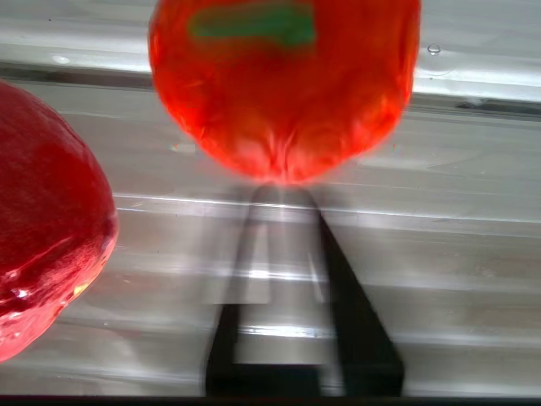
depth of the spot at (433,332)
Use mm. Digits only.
180
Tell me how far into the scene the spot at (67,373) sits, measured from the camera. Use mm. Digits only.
175
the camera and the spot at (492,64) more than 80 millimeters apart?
yep
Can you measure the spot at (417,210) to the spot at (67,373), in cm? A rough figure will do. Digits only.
19
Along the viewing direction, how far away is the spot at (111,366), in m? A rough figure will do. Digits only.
0.18
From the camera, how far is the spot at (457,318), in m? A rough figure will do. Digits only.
0.18
